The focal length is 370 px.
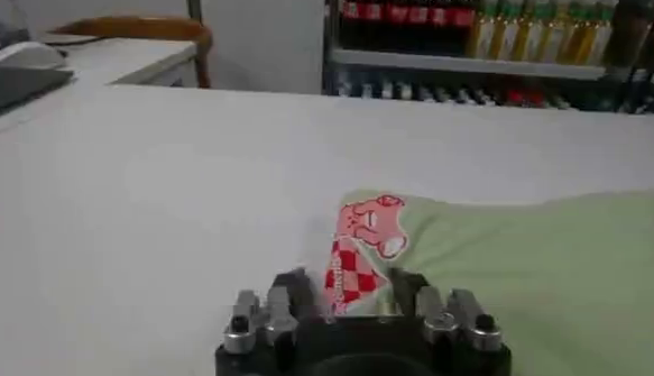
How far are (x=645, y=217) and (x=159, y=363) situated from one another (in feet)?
1.28

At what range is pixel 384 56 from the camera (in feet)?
3.94

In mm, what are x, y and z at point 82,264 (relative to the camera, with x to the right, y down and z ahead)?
(-158, 49, 236)

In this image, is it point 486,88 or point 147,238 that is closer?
point 147,238

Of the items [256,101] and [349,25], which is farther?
[349,25]

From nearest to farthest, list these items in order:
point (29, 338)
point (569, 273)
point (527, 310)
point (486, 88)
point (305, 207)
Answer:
1. point (29, 338)
2. point (527, 310)
3. point (569, 273)
4. point (305, 207)
5. point (486, 88)

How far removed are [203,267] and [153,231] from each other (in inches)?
2.26

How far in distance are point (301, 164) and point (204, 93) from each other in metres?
0.26

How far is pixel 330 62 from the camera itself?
1148mm

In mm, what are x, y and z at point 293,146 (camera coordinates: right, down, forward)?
(-37, -45, 407)

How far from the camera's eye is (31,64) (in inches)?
23.89

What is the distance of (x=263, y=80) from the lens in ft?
6.10

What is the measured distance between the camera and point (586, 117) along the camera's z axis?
0.53 meters

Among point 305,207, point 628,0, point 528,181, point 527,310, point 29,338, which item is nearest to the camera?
point 29,338

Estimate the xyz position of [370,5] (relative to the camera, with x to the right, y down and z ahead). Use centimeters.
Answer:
(13.5, -56.7, 115.1)

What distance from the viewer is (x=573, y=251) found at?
271 millimetres

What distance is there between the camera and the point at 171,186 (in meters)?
0.32

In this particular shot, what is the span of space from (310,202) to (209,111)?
0.818 feet

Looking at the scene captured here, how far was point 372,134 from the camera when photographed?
1.458ft

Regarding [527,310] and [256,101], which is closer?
[527,310]

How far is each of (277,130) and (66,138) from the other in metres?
0.23

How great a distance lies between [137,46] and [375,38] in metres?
0.73

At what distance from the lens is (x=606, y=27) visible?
3.793ft
